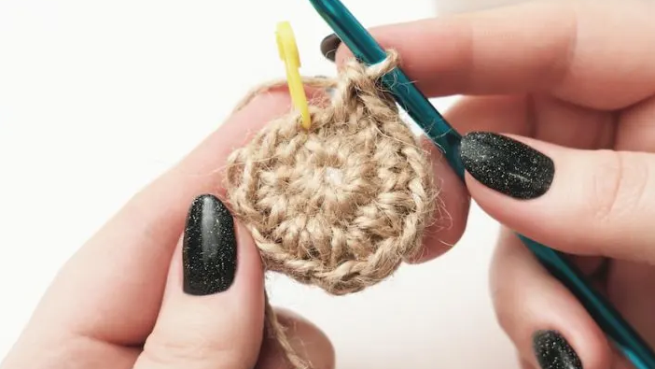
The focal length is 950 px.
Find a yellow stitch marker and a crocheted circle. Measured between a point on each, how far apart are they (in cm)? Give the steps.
Yellow stitch marker: pixel (292, 69), depth ~ 18.5 cm
Crocheted circle: pixel (335, 189), depth ~ 18.1 cm
Offset in the image plane ~ 2.5 cm
Depth offset = 18.5 - 18.1 = 0.4 cm
Distance = sqrt(offset in the image plane**2 + depth offset**2) = sqrt(2.5**2 + 0.4**2) = 2.5 cm
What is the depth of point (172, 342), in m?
0.17
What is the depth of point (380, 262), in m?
0.18
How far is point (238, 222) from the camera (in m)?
0.18
